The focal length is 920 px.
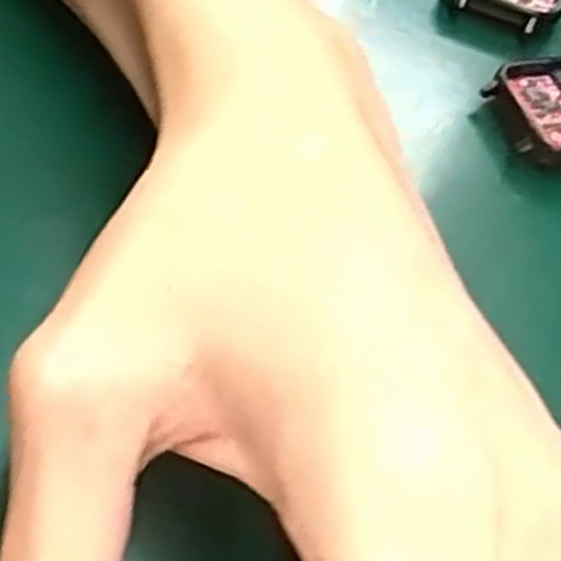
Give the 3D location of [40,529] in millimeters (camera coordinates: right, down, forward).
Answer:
(-38, 39, 146)

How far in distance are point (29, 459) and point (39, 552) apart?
1.4 cm

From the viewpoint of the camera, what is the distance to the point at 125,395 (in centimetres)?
14.8

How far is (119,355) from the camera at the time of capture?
149mm

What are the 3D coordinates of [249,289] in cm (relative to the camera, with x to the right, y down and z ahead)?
(-0.5, 0.1, 15.1)

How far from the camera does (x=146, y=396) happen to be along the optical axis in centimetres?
15.0

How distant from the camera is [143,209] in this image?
6.47 inches

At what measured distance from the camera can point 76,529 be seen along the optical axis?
0.15 meters

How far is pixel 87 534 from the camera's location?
5.78 inches

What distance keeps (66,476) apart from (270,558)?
0.05 metres

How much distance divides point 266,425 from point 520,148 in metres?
0.15

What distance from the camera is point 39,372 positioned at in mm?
148

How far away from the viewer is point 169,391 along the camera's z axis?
0.15 meters

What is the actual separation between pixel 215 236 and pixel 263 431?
0.116 feet

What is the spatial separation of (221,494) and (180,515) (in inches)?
0.50

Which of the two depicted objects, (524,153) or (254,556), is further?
(524,153)

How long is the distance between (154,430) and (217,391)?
1.3 cm

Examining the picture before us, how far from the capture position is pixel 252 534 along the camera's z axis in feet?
0.58

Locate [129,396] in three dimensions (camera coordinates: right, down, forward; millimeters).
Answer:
(-25, 18, 148)
